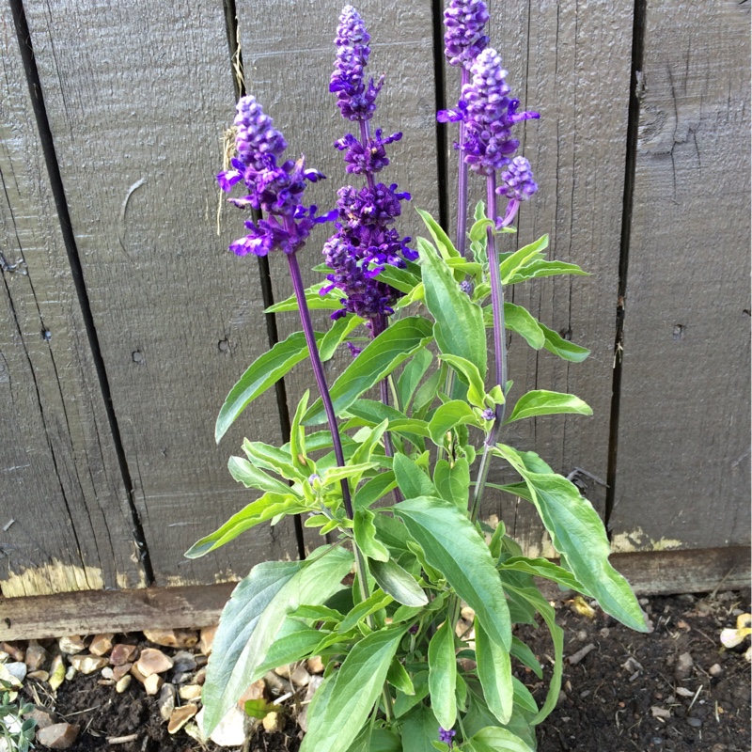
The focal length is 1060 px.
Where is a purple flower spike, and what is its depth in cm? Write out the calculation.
Location: (490, 116)
Edges: (489, 47), (491, 174)
Size in pixels = sqrt((491 - 489)**2 + (174 - 47)**2) = 127 px
Real size ~ 5.9 cm
Depth = focal length * real size / size in pixels = 1060 * 5.9 / 127 = 49.2 cm
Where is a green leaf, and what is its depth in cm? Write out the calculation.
Location: (262, 621)
Edges: (204, 730), (336, 548)
Size in pixels = sqrt((336 - 204)**2 + (730 - 548)**2) = 225 px
Real size ~ 11.4 cm
Depth = focal length * real size / size in pixels = 1060 * 11.4 / 225 = 53.7 cm
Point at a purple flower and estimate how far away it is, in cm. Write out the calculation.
Location: (268, 186)
Edges: (247, 96), (285, 252)
Size in pixels = sqrt((285 - 247)**2 + (252 - 96)**2) = 161 px
Real size ~ 7.2 cm
Depth = focal length * real size / size in pixels = 1060 * 7.2 / 161 = 47.4 cm
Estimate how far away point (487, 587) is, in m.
0.510
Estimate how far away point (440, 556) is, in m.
0.512
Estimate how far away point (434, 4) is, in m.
0.669
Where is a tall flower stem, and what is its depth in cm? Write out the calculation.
Location: (495, 351)
Edges: (473, 520), (495, 176)
Size in pixels = sqrt((495 - 473)**2 + (520 - 176)**2) = 345 px
Real size ~ 17.1 cm
Depth = focal length * real size / size in pixels = 1060 * 17.1 / 345 = 52.5 cm
